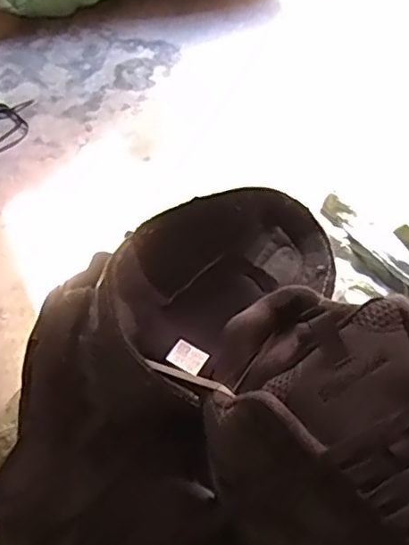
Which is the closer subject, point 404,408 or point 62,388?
point 404,408

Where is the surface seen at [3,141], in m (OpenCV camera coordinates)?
(-0.405, -0.264, 1.219)

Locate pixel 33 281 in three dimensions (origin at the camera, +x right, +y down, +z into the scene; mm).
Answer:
(-285, 16, 1007)

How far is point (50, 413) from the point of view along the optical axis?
455mm

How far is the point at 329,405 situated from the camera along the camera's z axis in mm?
259

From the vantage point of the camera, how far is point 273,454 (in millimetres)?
268

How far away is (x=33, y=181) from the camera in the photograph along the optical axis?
3.726ft

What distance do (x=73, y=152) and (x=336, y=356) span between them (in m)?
0.997

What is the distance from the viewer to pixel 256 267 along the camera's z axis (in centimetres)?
50.7

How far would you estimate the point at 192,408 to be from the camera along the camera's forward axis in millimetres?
363

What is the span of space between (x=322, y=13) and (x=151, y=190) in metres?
0.704

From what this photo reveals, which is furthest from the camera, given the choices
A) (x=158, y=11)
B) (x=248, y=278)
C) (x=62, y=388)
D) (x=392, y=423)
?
(x=158, y=11)

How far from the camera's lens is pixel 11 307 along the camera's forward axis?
97.3 cm

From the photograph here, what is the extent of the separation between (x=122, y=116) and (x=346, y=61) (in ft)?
1.767

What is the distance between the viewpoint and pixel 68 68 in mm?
1348

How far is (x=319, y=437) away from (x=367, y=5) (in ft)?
4.680

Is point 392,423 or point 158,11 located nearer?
point 392,423

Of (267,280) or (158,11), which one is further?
(158,11)

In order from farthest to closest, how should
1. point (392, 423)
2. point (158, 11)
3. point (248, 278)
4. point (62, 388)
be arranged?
1. point (158, 11)
2. point (248, 278)
3. point (62, 388)
4. point (392, 423)

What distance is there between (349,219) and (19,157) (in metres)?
0.663

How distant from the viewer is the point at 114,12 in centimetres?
144.0

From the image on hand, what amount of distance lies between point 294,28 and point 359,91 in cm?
23.5

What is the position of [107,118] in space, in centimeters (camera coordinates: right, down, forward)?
(-19.8, -31.8, 123.7)
